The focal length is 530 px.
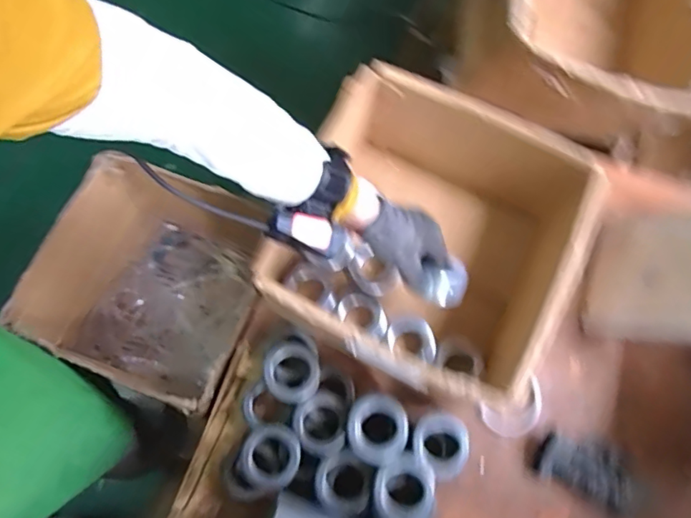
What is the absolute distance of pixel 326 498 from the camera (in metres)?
0.601

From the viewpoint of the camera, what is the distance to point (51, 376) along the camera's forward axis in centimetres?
62.4

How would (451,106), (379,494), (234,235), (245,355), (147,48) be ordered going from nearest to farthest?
(147,48) < (379,494) < (451,106) < (245,355) < (234,235)

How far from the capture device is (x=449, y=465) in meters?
0.623

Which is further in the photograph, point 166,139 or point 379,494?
point 379,494

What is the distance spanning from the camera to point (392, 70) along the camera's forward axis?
0.652 m

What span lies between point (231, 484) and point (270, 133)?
0.425 meters

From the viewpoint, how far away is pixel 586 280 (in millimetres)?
784

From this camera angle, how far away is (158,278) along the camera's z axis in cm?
97.4

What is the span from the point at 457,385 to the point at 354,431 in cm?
13.7

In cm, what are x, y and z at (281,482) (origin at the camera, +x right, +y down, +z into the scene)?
(-7.3, 25.7, 60.9)

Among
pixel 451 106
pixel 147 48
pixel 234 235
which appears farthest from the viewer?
pixel 234 235

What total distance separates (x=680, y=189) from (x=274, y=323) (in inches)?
25.59

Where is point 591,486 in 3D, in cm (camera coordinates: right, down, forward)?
(30.3, 28.0, 65.2)

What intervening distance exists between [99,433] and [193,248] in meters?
0.430

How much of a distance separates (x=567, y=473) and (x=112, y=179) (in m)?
0.759

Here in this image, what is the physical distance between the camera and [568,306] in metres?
0.785

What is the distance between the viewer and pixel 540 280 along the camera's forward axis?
0.728 meters

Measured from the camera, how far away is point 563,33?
2.915ft

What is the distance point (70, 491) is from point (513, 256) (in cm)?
68.7

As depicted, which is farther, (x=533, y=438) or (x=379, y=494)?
(x=533, y=438)

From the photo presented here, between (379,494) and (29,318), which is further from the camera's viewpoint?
(29,318)

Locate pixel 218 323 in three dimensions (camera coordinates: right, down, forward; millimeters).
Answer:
(-237, 121, 992)
